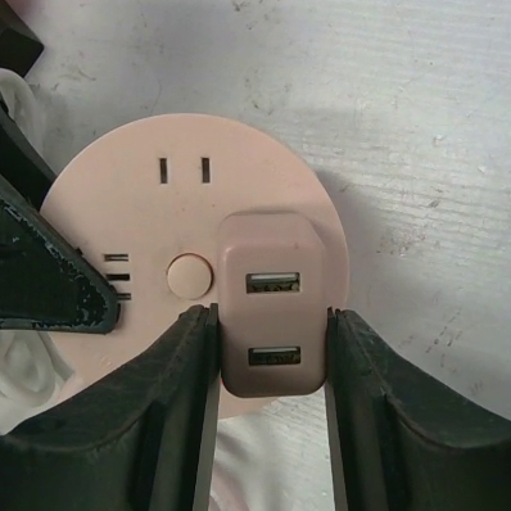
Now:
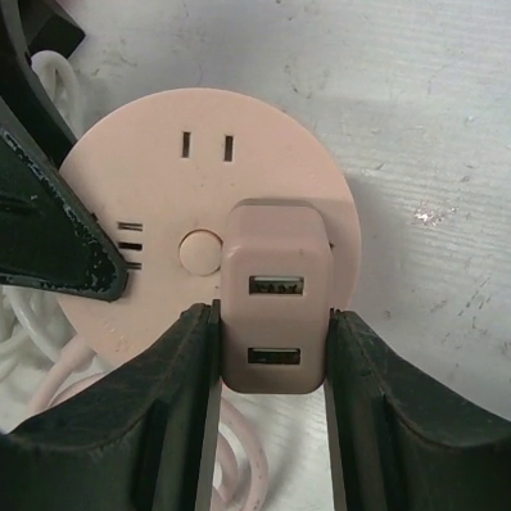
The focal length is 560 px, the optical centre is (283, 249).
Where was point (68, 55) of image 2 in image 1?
[26, 72]
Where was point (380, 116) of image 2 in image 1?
[344, 134]
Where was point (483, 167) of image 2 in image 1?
[453, 191]
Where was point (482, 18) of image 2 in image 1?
[452, 26]
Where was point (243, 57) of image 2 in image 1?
[202, 70]
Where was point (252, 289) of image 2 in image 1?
moved
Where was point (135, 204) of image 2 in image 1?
moved
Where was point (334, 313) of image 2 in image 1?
on the gripper
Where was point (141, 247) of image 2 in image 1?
moved
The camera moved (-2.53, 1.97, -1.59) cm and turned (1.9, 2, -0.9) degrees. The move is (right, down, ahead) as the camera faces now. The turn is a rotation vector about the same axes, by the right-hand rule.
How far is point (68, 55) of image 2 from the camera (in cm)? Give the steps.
Match in image 1: (26, 72)
Lens distortion: small
Corrected for the turn = (26, 72) rotated by (-1.9, -2, 0.9) degrees = (7, 85)
Parallax in x = 7 - 68 = -61 px
Pixels from centre = 7 - 283 = -276 px
Depth = (focal length * move right - pixels from centre * move ahead) / parallax = (560 * (-2.53) - (-276) * (-1.59)) / (-61) = (-1416.8 - 438.84) / (-61) = -1855.64 / (-61) = 30.4 cm
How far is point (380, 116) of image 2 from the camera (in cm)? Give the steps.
Match in image 1: (344, 134)
Lens distortion: small
Corrected for the turn = (344, 134) rotated by (-1.9, -2, 0.9) degrees = (326, 154)
Parallax in x = 326 - 380 = -54 px
Pixels from centre = 326 - 283 = 43 px
Depth = (focal length * move right - pixels from centre * move ahead) / parallax = (560 * (-2.53) - 43 * (-1.59)) / (-54) = (-1416.8 - (-68.37)) / (-54) = -1348.43 / (-54) = 25.0 cm
